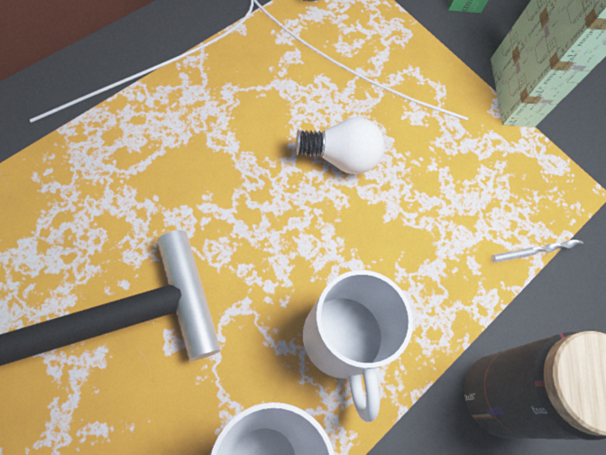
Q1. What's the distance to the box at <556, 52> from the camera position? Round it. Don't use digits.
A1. forty-eight centimetres

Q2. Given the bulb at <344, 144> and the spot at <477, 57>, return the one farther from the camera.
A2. the spot at <477, 57>

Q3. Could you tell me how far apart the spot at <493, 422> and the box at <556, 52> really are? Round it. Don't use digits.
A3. thirty-three centimetres

